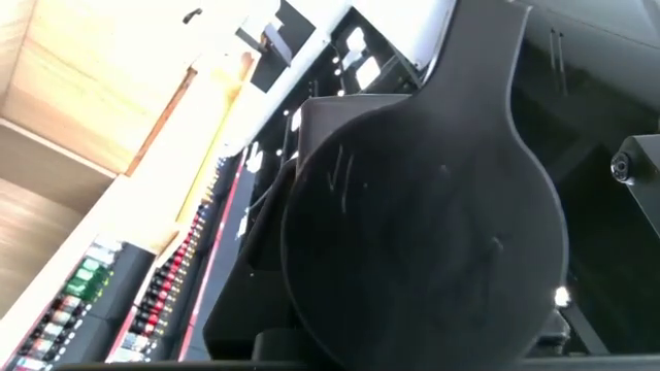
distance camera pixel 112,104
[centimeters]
67.2 cm.
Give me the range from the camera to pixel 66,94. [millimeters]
656 mm.
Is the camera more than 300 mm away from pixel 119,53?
Yes.
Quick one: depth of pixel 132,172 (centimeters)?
75.6 cm.
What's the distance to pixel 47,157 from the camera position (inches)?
28.6 in.
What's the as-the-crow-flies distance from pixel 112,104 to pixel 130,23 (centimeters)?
16.9 cm.
